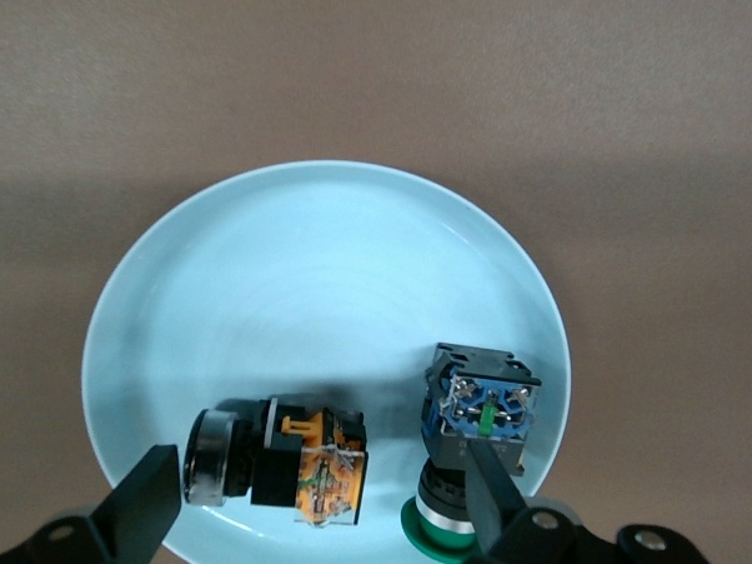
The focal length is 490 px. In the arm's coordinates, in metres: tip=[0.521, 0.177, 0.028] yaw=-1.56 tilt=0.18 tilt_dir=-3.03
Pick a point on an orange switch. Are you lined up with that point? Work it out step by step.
Orange switch: at (280, 465)
Going straight down, the gripper lands at: (329, 391)
Error right in the picture ≈ -0.017 m
Error up in the picture ≈ -0.013 m
Picture right, in the arm's axes = (cos(yaw), sin(yaw)) = (cos(-1.56), sin(-1.56)) = (0.011, -1.000)
Picture up, in the arm's axes = (-sin(yaw), cos(yaw)) = (1.000, 0.011)
Move = error right * picture right + error up * picture up = -0.017 * (0.011, -1.000) + (-0.013) * (1.000, 0.011) = (-0.013, 0.017) m
New position = tip + move = (0.521, 0.177) + (-0.013, 0.017) = (0.508, 0.194) m
Distance to move = sqrt((-0.013)^2 + 0.017^2) = 0.021 m
Lined up (within 0.02 m)? 0.021 >= 0.02, so no
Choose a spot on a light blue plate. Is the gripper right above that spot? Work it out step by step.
Light blue plate: at (316, 265)
Going straight down, the gripper lands at: (329, 391)
Error right in the picture ≈ -0.003 m
Error up in the picture ≈ 0.054 m
Picture right, in the arm's axes = (cos(yaw), sin(yaw)) = (cos(-1.56), sin(-1.56)) = (0.011, -1.000)
Picture up, in the arm's axes = (-sin(yaw), cos(yaw)) = (1.000, 0.011)
Move = error right * picture right + error up * picture up = -0.003 * (0.011, -1.000) + 0.054 * (1.000, 0.011) = (0.054, 0.004) m
New position = tip + move = (0.521, 0.177) + (0.054, 0.004) = (0.575, 0.181) m
Distance to move = sqrt(0.054^2 + 0.004^2) = 0.054 m
Lined up (within 0.02 m)? 0.054 >= 0.02, so no
